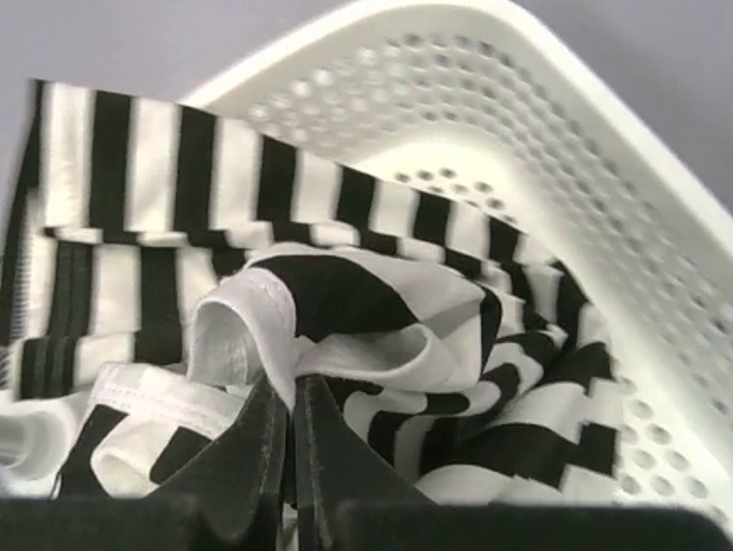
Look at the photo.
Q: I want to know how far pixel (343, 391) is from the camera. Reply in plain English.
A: Depth: 0.165 metres.
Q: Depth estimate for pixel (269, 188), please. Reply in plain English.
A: About 0.305 metres from the camera.
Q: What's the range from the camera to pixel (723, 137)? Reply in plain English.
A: Pixel (723, 137) sits about 0.276 metres away.
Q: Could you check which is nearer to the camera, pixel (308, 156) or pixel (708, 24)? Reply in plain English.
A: Pretty sure it's pixel (708, 24).
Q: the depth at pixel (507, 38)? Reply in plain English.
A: 0.306 metres.
